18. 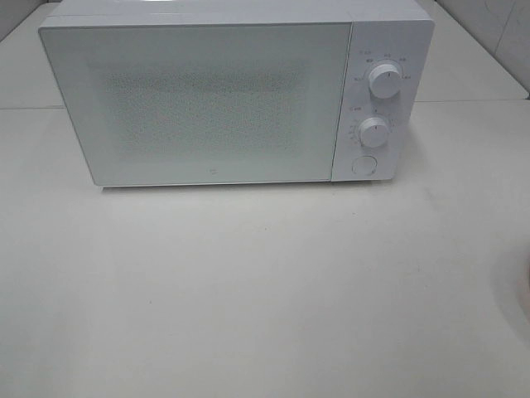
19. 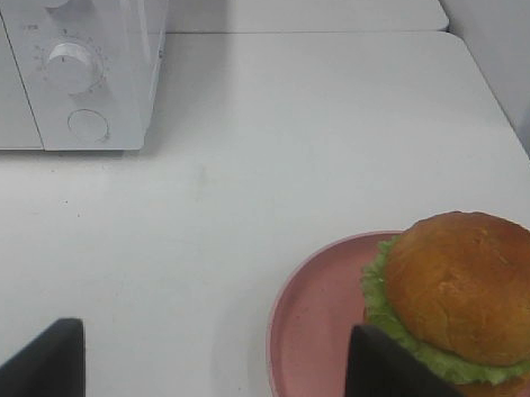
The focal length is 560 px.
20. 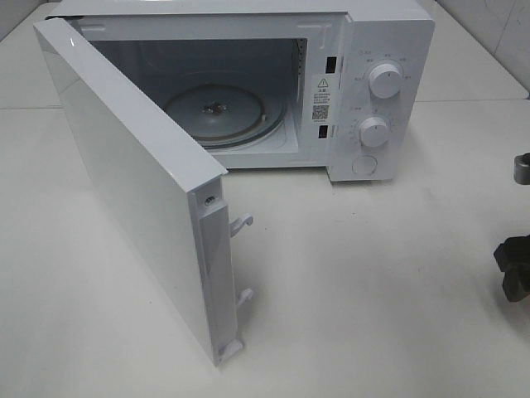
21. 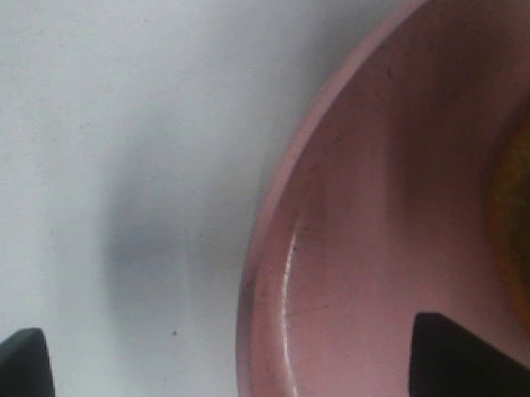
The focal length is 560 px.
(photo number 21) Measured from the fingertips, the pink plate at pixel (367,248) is 2.4 inches away.
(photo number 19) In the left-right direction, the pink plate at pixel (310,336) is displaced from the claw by 2.6 inches to the right.
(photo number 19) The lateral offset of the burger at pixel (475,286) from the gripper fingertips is 5.8 inches to the right.
